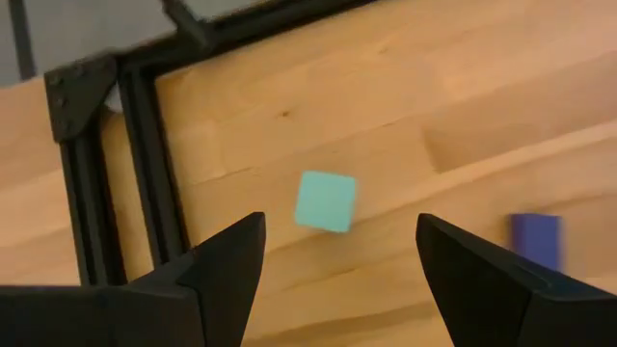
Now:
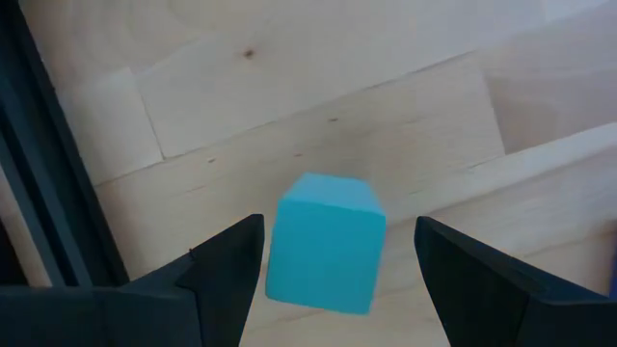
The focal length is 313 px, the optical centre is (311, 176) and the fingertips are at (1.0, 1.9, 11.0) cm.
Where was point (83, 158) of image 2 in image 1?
[176, 171]
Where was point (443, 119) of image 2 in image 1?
[397, 152]
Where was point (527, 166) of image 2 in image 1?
[450, 181]
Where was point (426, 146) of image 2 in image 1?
[387, 168]
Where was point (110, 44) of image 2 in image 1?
[204, 107]
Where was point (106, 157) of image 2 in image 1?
[191, 171]
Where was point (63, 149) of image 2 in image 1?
[167, 164]
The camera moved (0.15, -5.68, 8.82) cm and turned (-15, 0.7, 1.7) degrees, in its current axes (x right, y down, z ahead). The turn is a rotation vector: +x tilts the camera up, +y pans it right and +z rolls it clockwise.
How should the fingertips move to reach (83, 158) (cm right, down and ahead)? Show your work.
Same point in image 1: (176, 171)
Lens distortion: small
With the camera's turn undone = (176, 171) rotated by (15, -0.7, -1.7) degrees = (165, 91)
Shift in x = 165 - 83 = 82 px
Pixels from centre = 165 - 311 = -146 px
Depth = (focal length × move right - pixels from centre × move ahead) / shift = (313 × 0.15 - (-146) × 8.82) / 82 = (46.95 - (-1287.72)) / 82 = 1334.67 / 82 = 16.3 cm
Right of the camera ≈ -12.1 cm
Down from the camera ≈ -0.9 cm
Offset = (right, down, depth) - fingertips = (-12.1, -0.9, 16.3) - (1.0, 1.9, 11.0) = (-13.1, -2.8, 5.3) cm
Between the fingers? no
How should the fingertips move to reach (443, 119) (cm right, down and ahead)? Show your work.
Same point in image 1: (397, 152)
Lens distortion: small
With the camera's turn undone = (397, 152) rotated by (15, -0.7, -1.7) degrees = (396, 63)
Shift in y = 63 - 119 = -56 px
Pixels from centre = 63 - 176 = -113 px
Depth = (focal length × move down - pixels from centre × move ahead) / shift = (313 × (-5.68) - (-113) × 8.82) / (-56) = (-1777.84 - (-996.66)) / (-56) = -781.18 / (-56) = 13.9 cm
Right of the camera = (x - centre x) × depth / focal length = (443 - 311) × 13.9 / 313 = 5.9 cm
Down from the camera = (y - centre y) × depth / focal length = (119 - 176) × 13.9 / 313 = -2.5 cm
Offset = (right, down, depth) - fingertips = (5.9, -2.5, 13.9) - (1.0, 1.9, 11.0) = (4.9, -4.4, 2.9) cm
Between the fingers? no
